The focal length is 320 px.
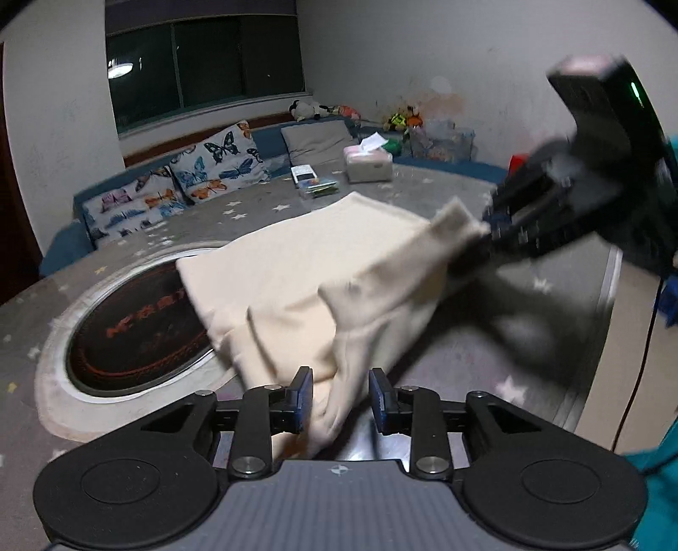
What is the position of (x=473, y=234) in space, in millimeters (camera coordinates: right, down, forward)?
(94, -45, 207)

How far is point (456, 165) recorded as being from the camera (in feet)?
6.35

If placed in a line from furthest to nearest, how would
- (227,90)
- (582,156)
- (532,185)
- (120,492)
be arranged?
(227,90)
(532,185)
(582,156)
(120,492)

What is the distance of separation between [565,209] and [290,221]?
34.9 cm

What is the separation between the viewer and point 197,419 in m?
0.07

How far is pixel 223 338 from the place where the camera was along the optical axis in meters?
0.22

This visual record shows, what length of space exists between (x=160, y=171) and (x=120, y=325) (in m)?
1.83

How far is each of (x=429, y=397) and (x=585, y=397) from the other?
158 millimetres

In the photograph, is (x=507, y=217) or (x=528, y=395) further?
(x=507, y=217)

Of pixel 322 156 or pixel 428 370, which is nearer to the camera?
pixel 428 370

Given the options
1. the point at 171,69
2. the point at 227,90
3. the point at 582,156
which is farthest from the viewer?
the point at 227,90

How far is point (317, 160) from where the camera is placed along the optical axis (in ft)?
7.35

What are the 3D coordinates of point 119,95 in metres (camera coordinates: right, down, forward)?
(-1.886, -1.733, 1.759)

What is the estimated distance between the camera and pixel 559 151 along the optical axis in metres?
0.18

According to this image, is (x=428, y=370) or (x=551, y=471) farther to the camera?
(x=428, y=370)

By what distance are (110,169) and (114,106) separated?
894mm

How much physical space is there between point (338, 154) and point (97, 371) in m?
2.42

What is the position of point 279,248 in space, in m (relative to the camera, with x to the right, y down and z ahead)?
(-0.073, -0.059, 0.366)

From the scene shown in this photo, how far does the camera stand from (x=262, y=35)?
7.680 feet

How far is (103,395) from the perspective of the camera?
0.670 ft

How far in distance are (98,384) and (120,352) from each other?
0.04 meters

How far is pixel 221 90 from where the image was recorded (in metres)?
2.40

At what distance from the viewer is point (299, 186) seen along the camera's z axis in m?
0.55
